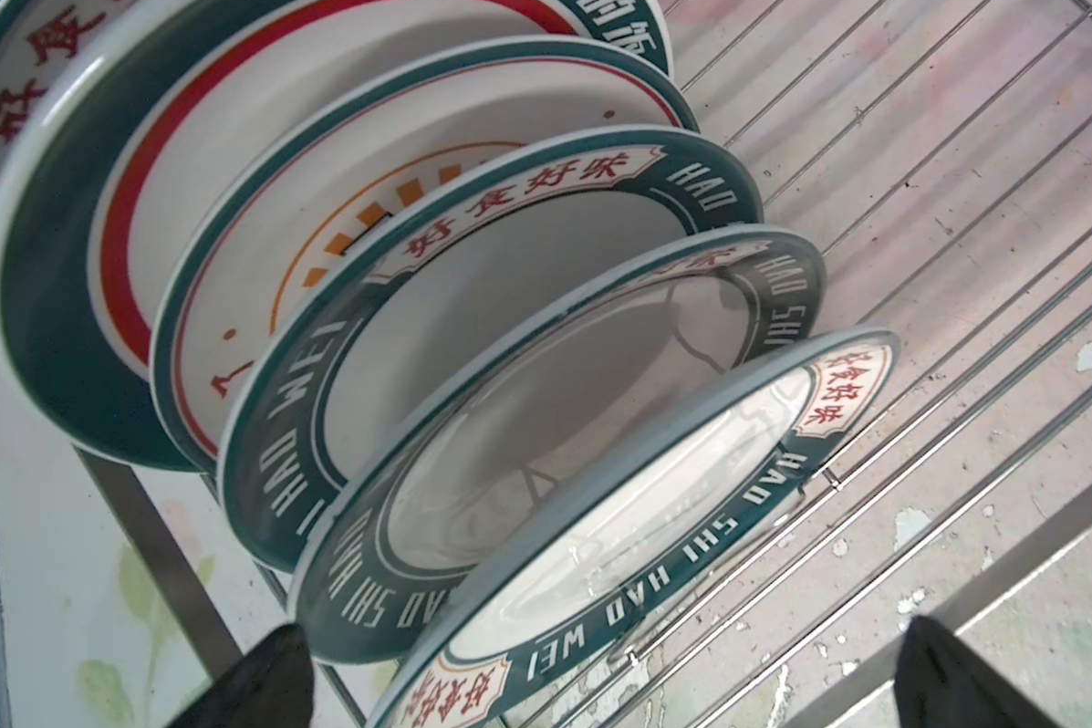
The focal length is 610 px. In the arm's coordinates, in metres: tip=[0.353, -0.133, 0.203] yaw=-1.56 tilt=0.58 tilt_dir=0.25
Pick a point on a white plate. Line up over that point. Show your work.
White plate: pixel (645, 521)
Going straight down, the gripper lands at: (645, 494)
Error right in the picture ≈ 0.000 m
Error up in the picture ≈ -0.011 m
Picture right, in the arm's axes = (cos(yaw), sin(yaw)) = (cos(-1.56), sin(-1.56)) = (0.011, -1.000)
Picture up, in the arm's axes = (-sin(yaw), cos(yaw)) = (1.000, 0.011)
Move = error right * picture right + error up * picture up = 0.000 * (0.011, -1.000) + (-0.011) * (1.000, 0.011) = (-0.011, 0.000) m
Target = tip + move = (0.353, -0.133) + (-0.011, 0.000) = (0.342, -0.133) m
Distance to move = sqrt((-0.011)^2 + 0.000^2) = 0.011 m
Lined up before the move (within 0.02 m)? 0.011 < 0.02, so yes
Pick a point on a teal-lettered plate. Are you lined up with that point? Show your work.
Teal-lettered plate: pixel (572, 205)
Going straight down, the gripper lands at: (645, 494)
Error right in the picture ≈ -0.015 m
Error up in the picture ≈ 0.078 m
Picture right, in the arm's axes = (cos(yaw), sin(yaw)) = (cos(-1.56), sin(-1.56)) = (0.011, -1.000)
Picture up, in the arm's axes = (-sin(yaw), cos(yaw)) = (1.000, 0.011)
Move = error right * picture right + error up * picture up = -0.015 * (0.011, -1.000) + 0.078 * (1.000, 0.011) = (0.078, 0.016) m
Target = tip + move = (0.353, -0.133) + (0.078, 0.016) = (0.431, -0.117) m
Distance to move = sqrt(0.078^2 + 0.016^2) = 0.080 m
Lined up (within 0.02 m)? 0.080 >= 0.02, so no
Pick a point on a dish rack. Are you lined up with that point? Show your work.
Dish rack: pixel (967, 121)
Going straight down, the gripper lands at: (645, 494)
Error right in the picture ≈ 0.139 m
Error up in the picture ≈ 0.138 m
Picture right, in the arm's axes = (cos(yaw), sin(yaw)) = (cos(-1.56), sin(-1.56)) = (0.011, -1.000)
Picture up, in the arm's axes = (-sin(yaw), cos(yaw)) = (1.000, 0.011)
Move = error right * picture right + error up * picture up = 0.139 * (0.011, -1.000) + 0.138 * (1.000, 0.011) = (0.140, -0.137) m
Target = tip + move = (0.353, -0.133) + (0.140, -0.137) = (0.493, -0.270) m
Distance to move = sqrt(0.140^2 + (-0.137)^2) = 0.196 m
Lined up (within 0.02 m)? 0.196 >= 0.02, so no
